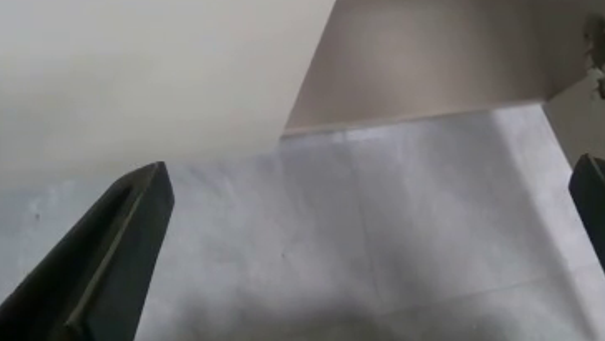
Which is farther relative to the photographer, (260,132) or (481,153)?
(481,153)

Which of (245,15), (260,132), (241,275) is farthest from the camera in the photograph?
(241,275)

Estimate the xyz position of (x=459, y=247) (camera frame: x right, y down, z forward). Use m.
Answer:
(0.229, 0.111, 0.767)

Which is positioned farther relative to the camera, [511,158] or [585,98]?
[511,158]

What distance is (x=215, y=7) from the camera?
0.330 metres

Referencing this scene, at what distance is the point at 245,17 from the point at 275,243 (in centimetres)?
42.9

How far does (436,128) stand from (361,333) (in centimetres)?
32.2

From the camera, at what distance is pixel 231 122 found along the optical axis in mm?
526

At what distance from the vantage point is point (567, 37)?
65.9cm

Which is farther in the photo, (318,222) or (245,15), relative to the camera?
(318,222)

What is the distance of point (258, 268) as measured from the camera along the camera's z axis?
71.8cm

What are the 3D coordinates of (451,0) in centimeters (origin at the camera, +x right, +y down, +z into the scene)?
(19.7, -22.2, 71.4)

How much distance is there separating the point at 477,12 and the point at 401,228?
0.310 meters

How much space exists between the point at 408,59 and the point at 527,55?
17.1 cm

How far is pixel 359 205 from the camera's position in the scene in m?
0.761

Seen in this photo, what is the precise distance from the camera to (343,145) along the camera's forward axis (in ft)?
2.562

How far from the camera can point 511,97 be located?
695 mm

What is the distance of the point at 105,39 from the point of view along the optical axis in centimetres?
33.8

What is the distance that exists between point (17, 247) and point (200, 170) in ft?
0.790

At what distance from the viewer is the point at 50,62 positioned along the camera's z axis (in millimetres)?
351

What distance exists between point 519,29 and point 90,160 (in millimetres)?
560

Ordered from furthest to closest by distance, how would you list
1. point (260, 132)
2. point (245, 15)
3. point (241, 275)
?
point (241, 275), point (260, 132), point (245, 15)

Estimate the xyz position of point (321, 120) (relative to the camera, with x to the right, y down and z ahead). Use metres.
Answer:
(0.024, -0.058, 0.642)
